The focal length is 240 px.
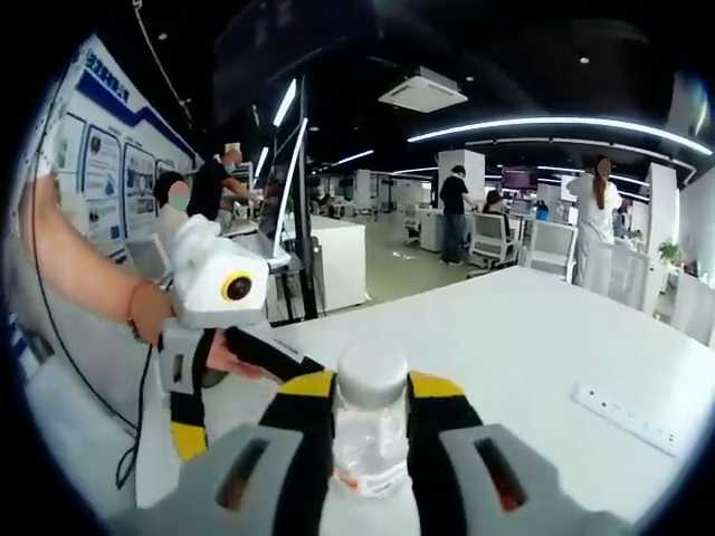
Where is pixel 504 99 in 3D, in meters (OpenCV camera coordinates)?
(2.049, -2.581, 2.363)

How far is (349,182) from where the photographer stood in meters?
5.154

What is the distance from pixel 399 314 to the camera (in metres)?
0.504

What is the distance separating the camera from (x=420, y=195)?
203.21 inches

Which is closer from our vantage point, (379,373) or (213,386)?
(379,373)

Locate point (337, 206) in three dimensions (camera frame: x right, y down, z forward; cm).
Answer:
(-67.1, -147.0, 510.2)

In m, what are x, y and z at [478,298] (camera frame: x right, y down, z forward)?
(0.291, 0.072, 0.568)

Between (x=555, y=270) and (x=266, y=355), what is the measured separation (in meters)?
2.341

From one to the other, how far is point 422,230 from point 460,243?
0.985m

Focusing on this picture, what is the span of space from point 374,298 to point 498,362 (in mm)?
1954

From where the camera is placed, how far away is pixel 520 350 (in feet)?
1.138

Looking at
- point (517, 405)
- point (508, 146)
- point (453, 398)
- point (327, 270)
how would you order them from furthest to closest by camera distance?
point (508, 146) > point (327, 270) > point (517, 405) > point (453, 398)

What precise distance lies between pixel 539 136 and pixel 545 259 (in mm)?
3812

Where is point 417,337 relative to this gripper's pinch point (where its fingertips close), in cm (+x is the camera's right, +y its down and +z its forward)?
(8.0, 6.7, 28.7)

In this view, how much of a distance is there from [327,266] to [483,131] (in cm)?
467.7

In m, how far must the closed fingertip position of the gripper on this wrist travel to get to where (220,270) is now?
0.125

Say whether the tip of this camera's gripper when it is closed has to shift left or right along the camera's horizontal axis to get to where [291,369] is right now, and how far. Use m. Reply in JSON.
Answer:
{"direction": "left", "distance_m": 0.078}

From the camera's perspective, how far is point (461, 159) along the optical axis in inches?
189.16

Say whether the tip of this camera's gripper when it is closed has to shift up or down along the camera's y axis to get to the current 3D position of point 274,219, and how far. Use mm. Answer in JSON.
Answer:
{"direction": "up", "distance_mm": 150}

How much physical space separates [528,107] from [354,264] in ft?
11.925

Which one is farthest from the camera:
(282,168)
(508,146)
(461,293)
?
(508,146)

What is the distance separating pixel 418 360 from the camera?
35.4 cm

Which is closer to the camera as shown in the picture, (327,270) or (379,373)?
(379,373)

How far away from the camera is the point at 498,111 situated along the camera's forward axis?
9.167 feet

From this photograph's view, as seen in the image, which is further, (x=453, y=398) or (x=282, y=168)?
(x=282, y=168)

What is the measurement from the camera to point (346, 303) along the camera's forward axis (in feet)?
6.786

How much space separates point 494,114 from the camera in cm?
297.0
